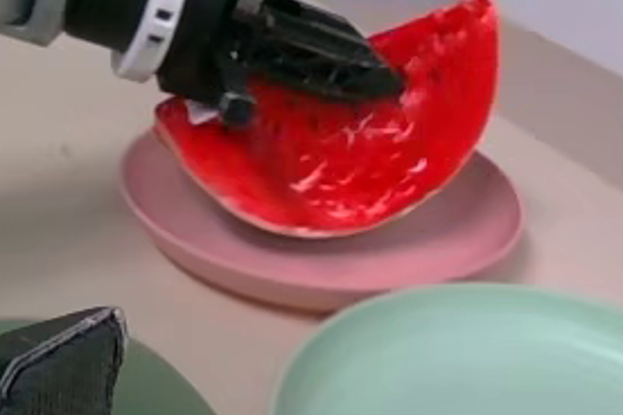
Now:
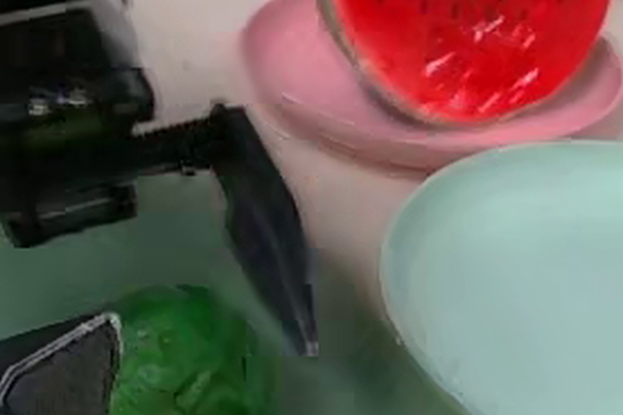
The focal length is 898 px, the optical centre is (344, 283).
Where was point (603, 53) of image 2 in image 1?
[495, 177]
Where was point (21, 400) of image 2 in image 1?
on the gripper
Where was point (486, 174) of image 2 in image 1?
[381, 320]
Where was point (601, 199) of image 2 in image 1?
[501, 344]
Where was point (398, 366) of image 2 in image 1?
out of view
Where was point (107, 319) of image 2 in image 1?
on the gripper
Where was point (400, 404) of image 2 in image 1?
out of view
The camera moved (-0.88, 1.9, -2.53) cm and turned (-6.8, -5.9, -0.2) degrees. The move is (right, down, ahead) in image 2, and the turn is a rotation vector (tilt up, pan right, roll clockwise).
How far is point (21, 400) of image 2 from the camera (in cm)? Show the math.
Same point in image 1: it moves with the camera, so can't triangulate
Depth ≈ 7.4 cm
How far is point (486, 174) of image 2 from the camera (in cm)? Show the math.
Same point in image 1: (381, 320)
Lens distortion: small
Without the rotation = (381, 320) rotated by (6.8, 5.9, 0.2) degrees = (475, 213)
Shift in y = 213 - 174 = 39 px
Pixels from centre = 213 - 283 = -70 px
Depth = (focal length × move down - pixels from centre × move ahead) / shift = (898 × 1.9 - (-70) × (-2.53)) / 39 = (1706.2 - 177.1) / 39 = 1529.1 / 39 = 39.2 cm
